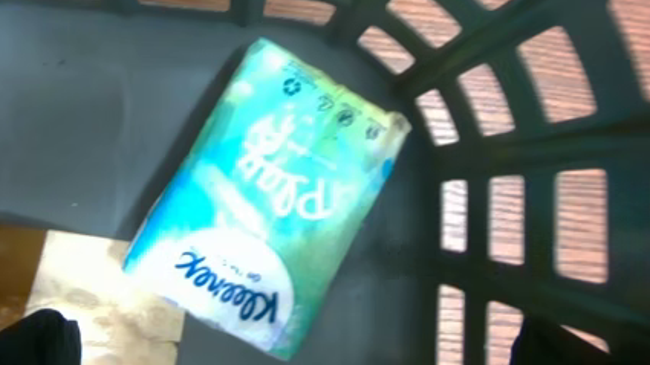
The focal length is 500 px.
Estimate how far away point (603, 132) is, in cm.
9.3
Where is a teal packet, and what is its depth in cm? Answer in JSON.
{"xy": [242, 245], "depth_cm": 13.2}
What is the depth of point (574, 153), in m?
0.100
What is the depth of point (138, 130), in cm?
15.5
